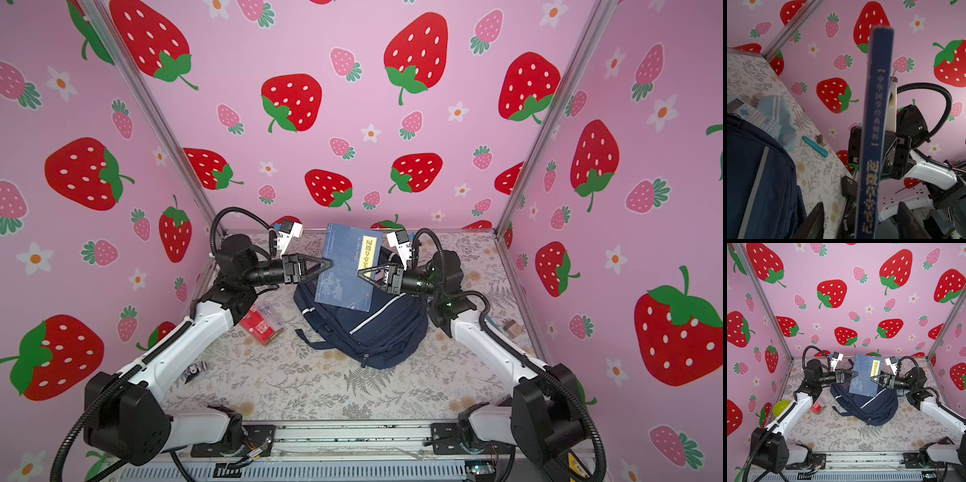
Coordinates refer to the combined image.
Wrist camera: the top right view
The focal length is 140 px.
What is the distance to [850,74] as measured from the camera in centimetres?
71.9

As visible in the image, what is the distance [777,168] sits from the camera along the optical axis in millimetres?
353

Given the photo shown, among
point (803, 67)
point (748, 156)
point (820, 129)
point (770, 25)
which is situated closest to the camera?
point (748, 156)

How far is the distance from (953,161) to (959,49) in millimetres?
508

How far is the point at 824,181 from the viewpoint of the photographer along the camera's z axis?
60.2cm

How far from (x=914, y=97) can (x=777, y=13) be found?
67.2 cm

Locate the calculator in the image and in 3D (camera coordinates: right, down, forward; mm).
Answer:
(753, 113), at (-284, -16, 480)

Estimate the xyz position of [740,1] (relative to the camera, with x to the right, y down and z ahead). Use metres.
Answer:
(-0.328, -0.345, 0.510)

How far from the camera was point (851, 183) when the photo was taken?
2.274 feet

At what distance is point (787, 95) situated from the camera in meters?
0.720

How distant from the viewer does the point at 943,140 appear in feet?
2.240

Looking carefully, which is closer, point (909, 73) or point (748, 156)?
point (748, 156)

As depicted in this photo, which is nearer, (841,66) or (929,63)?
(929,63)

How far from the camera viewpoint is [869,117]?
61mm

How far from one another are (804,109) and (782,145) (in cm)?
38.5

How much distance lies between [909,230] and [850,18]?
0.757 meters

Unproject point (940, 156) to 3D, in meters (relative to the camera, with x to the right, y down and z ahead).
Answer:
(0.499, 0.188, 0.708)

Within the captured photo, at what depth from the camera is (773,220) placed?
297mm
